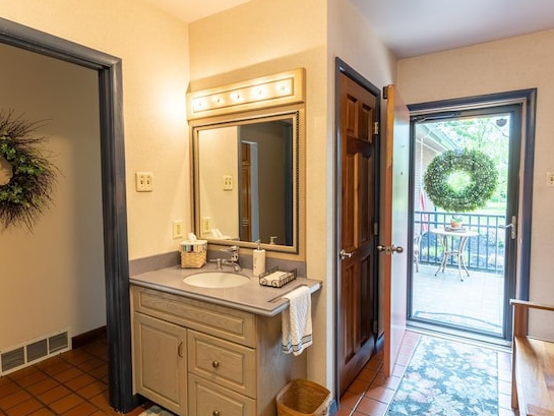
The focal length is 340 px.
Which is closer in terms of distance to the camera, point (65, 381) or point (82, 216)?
point (65, 381)

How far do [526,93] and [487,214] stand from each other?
2.99m

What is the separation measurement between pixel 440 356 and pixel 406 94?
2.14m

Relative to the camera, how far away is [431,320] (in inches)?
125

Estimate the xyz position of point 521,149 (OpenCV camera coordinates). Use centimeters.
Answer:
(186, -45, 258)

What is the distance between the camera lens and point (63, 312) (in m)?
2.68

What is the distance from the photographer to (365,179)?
2421 mm

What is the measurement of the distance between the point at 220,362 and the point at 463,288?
12.4 feet

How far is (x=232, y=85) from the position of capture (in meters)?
2.04

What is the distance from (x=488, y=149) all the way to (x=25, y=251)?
15.4 ft

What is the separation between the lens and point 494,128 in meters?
3.78

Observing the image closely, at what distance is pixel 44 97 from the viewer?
2.53 m

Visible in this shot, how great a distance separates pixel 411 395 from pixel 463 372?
1.66ft

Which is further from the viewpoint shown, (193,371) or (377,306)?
(377,306)

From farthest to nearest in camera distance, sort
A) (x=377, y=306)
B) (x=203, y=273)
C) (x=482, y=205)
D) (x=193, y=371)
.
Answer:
(x=482, y=205)
(x=377, y=306)
(x=203, y=273)
(x=193, y=371)

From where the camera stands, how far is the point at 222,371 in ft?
5.30

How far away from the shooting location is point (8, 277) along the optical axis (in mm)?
2386

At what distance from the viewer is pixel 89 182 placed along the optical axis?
9.20ft

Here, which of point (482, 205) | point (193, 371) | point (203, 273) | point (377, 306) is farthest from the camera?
point (482, 205)

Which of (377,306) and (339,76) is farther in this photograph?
(377,306)

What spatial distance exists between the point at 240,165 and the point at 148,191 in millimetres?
574

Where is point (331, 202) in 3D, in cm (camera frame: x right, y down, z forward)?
(30, -3, 188)

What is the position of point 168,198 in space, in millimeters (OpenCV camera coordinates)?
(-691, -58, 2183)
